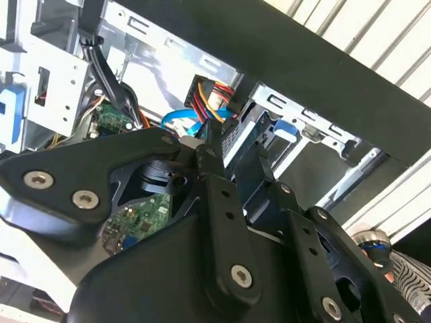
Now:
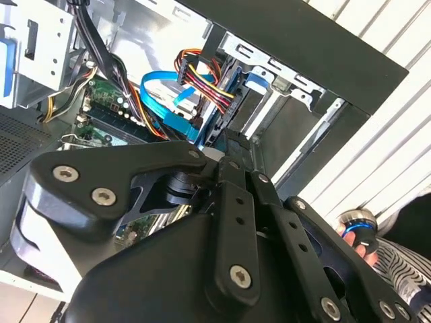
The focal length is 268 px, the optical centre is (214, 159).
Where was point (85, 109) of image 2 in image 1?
[92, 136]
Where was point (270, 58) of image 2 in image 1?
[304, 108]
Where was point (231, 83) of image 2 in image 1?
[255, 126]
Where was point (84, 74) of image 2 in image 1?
[92, 102]
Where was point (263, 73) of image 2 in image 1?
[294, 121]
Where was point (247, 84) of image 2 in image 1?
[274, 131]
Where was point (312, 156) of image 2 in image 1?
[342, 205]
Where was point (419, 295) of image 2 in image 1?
[429, 308]
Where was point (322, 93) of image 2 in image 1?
[357, 142]
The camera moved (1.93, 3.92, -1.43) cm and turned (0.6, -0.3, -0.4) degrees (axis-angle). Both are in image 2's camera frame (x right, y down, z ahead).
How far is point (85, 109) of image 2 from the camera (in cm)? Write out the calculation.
In image 1: (92, 136)
Lens distortion: small
Without the rotation = (92, 136) rotated by (-0.6, 0.3, 0.4) degrees = (94, 138)
Parallax in y = 138 − 109 = 29 px
Pixels from centre = 138 − 159 = -21 px
Depth = (focal length × move down − pixels from centre × move ahead) ÷ parallax = (268 × 3.92 − (-21) × (-1.43)) ÷ 29 = (1050.56 − 30.03) ÷ 29 = 1020.53 ÷ 29 = 35.2 cm
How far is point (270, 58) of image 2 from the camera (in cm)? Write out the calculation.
In image 1: (304, 108)
Lens distortion: small
Without the rotation = (304, 108) rotated by (-0.6, 0.3, 0.4) degrees = (306, 111)
Parallax in y = 111 − 58 = 53 px
Pixels from centre = 111 − 159 = -48 px
Depth = (focal length × move down − pixels from centre × move ahead) ÷ parallax = (268 × 3.92 − (-48) × (-1.43)) ÷ 53 = (1050.56 − 68.64) ÷ 53 = 981.92 ÷ 53 = 18.5 cm
